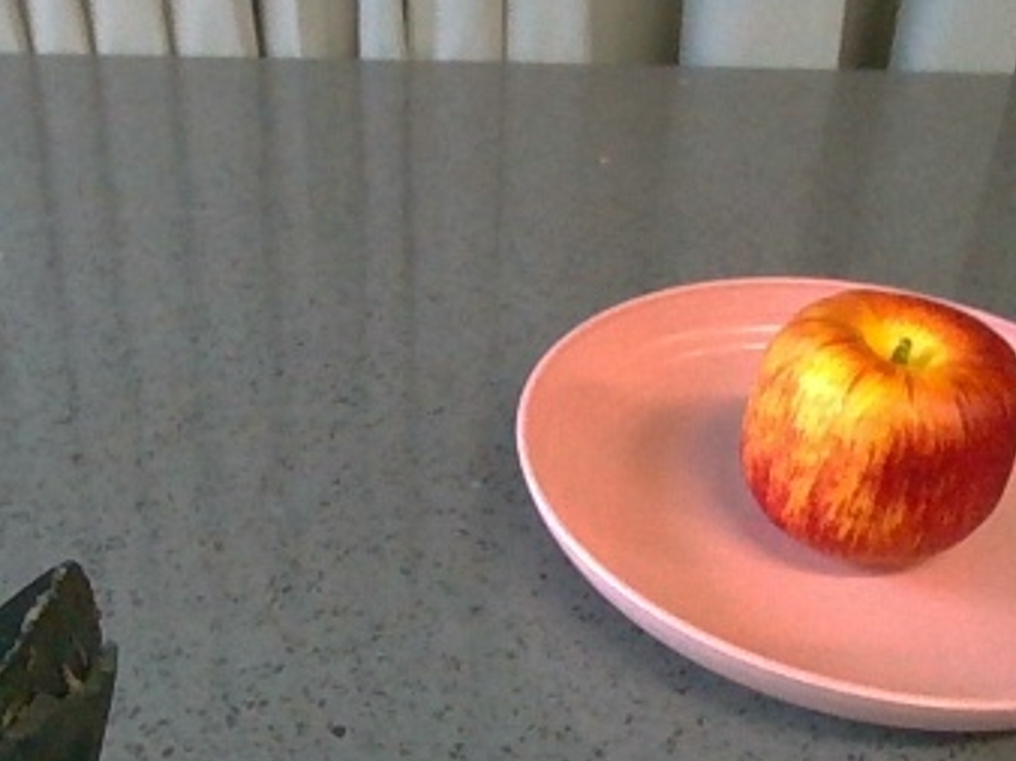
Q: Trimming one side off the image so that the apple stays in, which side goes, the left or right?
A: left
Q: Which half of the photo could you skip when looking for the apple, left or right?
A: left
